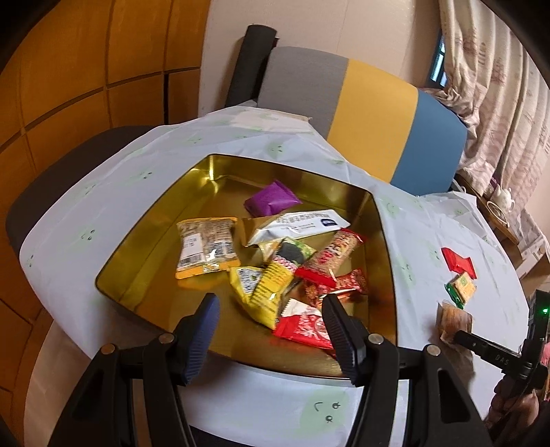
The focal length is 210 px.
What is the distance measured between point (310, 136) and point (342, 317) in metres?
0.57

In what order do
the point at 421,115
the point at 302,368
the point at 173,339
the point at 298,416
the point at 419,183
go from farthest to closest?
the point at 419,183
the point at 421,115
the point at 302,368
the point at 298,416
the point at 173,339

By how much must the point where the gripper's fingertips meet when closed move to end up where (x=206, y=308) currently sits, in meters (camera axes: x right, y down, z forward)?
(-0.030, -0.002, -0.036)

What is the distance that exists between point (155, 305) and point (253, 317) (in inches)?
4.15

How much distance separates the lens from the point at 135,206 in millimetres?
285

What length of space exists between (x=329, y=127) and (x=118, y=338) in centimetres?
105.5

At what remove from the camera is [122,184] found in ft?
1.04

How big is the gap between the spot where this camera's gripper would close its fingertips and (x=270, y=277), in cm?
6.7

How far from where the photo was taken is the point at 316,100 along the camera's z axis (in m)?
0.82

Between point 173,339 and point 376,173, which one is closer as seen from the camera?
point 173,339

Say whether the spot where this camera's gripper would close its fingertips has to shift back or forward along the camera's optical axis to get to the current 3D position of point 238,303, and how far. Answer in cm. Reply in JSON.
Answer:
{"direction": "forward", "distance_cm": 8.0}

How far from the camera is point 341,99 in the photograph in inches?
31.07

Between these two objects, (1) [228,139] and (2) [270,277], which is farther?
(1) [228,139]

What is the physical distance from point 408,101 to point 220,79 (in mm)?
1138

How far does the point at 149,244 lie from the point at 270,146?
35.6 centimetres

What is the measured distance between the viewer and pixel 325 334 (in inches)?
7.10

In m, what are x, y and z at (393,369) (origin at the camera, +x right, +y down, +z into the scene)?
(0.040, 0.043, 0.051)

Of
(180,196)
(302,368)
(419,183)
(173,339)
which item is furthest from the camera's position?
(419,183)

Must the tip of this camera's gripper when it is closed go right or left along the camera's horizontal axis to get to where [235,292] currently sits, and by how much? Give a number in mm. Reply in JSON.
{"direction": "left", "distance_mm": 33}

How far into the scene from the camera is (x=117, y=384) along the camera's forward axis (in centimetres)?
4.5

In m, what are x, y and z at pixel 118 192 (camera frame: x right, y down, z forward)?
(-0.273, -0.084, 0.301)

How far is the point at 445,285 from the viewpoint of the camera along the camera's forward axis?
277 millimetres

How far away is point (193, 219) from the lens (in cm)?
27.2

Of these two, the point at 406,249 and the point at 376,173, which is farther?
the point at 376,173

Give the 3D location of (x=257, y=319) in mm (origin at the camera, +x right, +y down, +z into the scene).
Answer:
(-12, 75, 188)

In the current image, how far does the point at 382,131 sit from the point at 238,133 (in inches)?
28.61

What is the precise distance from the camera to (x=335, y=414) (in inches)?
5.56
